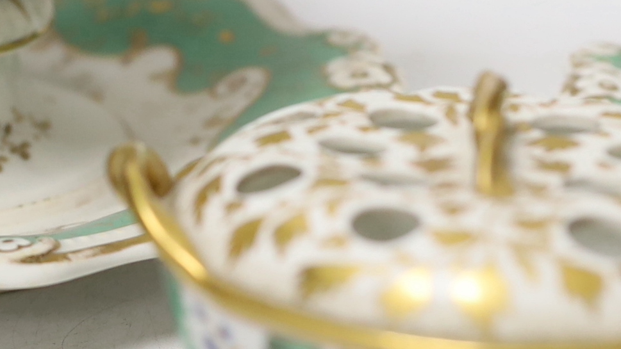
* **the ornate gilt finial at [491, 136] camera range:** 48.4 centimetres
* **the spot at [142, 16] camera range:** 71.7 centimetres
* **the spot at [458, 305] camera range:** 46.9 centimetres
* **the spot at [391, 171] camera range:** 49.3 centimetres
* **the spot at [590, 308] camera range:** 46.7 centimetres
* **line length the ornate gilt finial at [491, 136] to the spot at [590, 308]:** 3.1 centimetres
